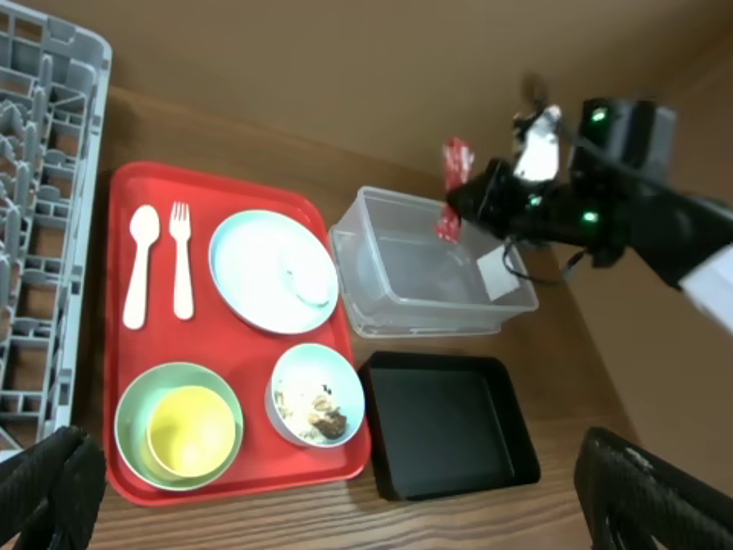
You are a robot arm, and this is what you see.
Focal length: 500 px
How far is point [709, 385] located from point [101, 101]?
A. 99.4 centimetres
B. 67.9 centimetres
A
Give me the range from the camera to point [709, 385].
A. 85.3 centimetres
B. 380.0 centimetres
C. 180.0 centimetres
A
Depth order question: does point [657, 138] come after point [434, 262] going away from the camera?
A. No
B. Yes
A
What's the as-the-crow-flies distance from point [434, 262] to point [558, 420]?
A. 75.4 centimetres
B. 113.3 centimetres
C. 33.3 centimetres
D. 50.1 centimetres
C
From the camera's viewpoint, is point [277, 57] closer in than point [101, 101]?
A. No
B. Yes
A
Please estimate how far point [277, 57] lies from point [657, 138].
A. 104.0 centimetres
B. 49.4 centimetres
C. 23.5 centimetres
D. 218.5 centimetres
B
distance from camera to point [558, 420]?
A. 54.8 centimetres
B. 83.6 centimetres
B
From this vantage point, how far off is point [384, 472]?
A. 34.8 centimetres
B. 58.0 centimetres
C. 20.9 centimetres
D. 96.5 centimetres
B
